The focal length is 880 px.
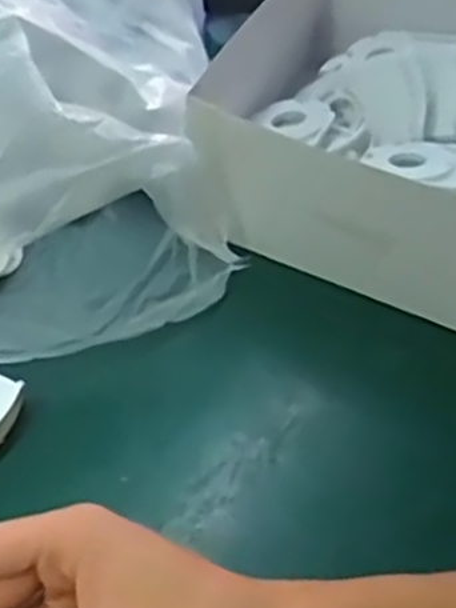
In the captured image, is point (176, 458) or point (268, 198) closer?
point (176, 458)

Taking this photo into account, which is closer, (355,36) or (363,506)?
(363,506)

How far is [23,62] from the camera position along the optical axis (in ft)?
1.424

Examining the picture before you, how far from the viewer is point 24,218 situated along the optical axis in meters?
0.458

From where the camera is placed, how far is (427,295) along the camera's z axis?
476 millimetres

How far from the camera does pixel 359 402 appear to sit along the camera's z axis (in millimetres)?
461

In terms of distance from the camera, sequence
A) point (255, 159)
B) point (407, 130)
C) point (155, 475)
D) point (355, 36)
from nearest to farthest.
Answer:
point (155, 475) < point (255, 159) < point (407, 130) < point (355, 36)

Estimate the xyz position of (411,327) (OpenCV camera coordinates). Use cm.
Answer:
(10.2, 1.3, 49.0)

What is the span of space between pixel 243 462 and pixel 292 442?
0.029 metres

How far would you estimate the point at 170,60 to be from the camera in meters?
0.513

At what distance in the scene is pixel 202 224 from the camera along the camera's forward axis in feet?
1.668

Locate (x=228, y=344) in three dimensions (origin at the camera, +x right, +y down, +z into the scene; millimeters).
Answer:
(0, 22, 480)

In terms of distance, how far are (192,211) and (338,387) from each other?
131 mm

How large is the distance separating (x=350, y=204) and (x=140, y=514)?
0.189 m

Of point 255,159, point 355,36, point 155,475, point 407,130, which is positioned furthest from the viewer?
point 355,36

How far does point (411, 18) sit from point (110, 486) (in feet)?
1.232

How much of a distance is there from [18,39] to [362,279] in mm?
223

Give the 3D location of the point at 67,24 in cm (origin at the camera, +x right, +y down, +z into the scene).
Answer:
(-9.3, -16.2, 50.8)

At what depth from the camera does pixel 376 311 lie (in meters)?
0.499

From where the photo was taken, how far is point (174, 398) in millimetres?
453

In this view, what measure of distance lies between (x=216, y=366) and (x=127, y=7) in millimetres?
227

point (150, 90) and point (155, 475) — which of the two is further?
point (150, 90)

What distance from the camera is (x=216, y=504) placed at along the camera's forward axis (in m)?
0.411
